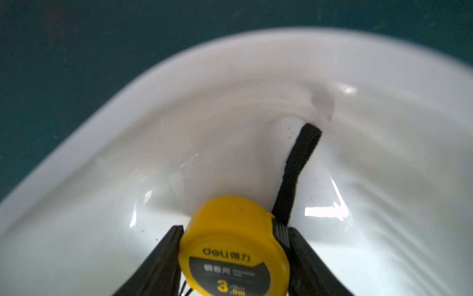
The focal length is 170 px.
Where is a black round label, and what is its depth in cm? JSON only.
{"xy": [224, 279], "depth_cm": 7.7}
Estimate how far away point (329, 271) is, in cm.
6.4
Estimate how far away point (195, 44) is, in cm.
8.2
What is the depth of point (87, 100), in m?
0.102
